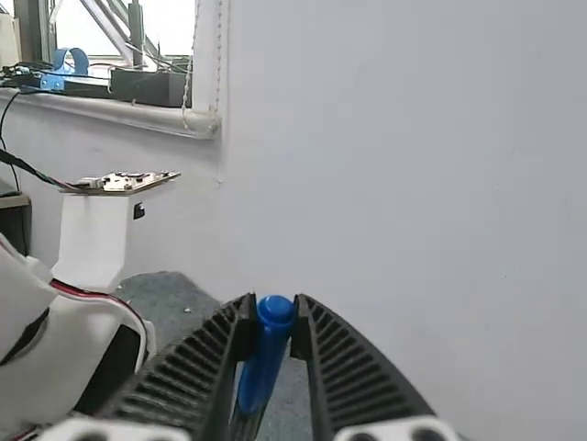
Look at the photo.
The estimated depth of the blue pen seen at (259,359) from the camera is 13 cm.
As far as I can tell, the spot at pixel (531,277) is 37 cm from the camera.
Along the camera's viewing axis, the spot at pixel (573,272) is 35 cm out.
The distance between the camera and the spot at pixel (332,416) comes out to 8 cm.
